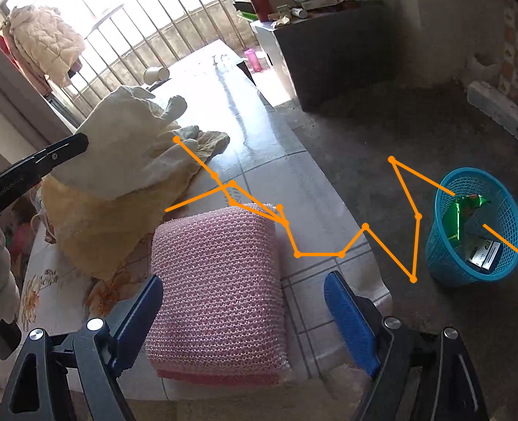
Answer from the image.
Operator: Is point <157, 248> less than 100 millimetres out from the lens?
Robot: nope
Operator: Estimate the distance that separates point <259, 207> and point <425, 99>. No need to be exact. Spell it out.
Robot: one thousand one hundred forty-nine millimetres
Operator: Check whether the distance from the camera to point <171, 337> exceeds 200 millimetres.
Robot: nope
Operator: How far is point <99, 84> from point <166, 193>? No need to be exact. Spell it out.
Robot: two thousand four hundred sixty-eight millimetres
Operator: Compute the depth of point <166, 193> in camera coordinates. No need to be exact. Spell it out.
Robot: two hundred seven millimetres
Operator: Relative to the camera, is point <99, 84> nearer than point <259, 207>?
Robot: nope
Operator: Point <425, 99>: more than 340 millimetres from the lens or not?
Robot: yep
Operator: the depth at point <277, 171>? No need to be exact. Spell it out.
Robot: one hundred eighty-five millimetres
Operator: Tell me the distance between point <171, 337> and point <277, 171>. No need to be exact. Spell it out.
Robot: one hundred forty-two millimetres
